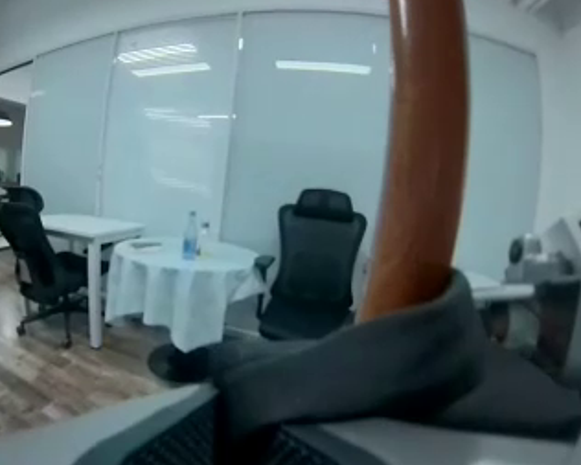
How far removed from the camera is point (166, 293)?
1059 millimetres

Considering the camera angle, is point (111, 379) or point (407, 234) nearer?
point (407, 234)

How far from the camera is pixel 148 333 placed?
5.670ft

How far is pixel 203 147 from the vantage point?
188.3 cm

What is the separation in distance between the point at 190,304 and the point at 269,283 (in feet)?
2.514

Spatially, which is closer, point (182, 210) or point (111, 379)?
point (111, 379)

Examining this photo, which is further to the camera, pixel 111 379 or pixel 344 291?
pixel 344 291

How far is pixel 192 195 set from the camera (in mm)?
1913

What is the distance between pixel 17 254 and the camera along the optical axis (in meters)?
1.144

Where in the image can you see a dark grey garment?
(361,362)

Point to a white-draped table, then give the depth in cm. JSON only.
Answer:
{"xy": [175, 287], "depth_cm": 106.8}

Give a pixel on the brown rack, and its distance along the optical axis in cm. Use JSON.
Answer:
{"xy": [420, 103], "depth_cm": 9.7}

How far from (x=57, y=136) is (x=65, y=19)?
1.287 metres

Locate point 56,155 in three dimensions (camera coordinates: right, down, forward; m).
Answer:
(-2.103, -0.780, 1.940)

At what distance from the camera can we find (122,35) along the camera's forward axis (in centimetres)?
183.0

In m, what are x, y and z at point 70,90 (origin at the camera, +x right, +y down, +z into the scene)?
(-1.908, -1.375, 1.886)

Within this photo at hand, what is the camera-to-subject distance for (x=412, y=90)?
98 mm

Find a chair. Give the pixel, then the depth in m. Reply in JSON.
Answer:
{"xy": [320, 260], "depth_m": 1.693}

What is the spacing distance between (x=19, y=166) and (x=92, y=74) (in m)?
1.477

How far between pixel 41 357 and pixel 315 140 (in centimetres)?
223.2

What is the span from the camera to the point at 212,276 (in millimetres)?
1125
